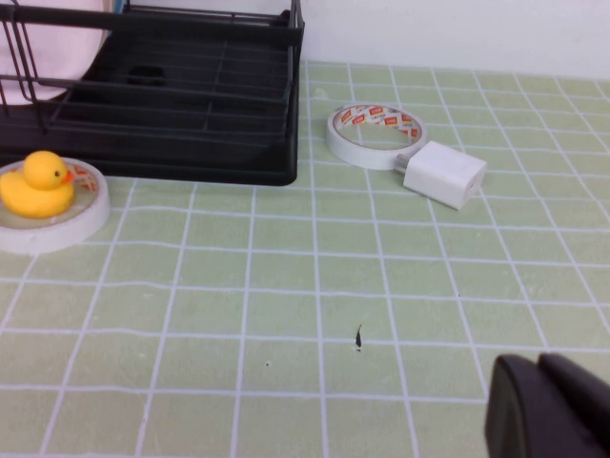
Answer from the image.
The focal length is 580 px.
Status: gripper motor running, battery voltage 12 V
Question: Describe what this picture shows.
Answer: A green tiled surface holds a black rack, a yellow rubber duck on a white ring, another white ring and a small white block, with a dark gripper at the lower right.

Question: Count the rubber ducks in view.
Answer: There is one rubber duck.

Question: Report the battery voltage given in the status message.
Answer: The battery voltage is 12 V.

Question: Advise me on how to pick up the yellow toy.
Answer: Grip its body gently from above.

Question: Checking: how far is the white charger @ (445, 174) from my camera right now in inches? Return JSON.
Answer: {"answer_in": 18.6}

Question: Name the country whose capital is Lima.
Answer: Peru

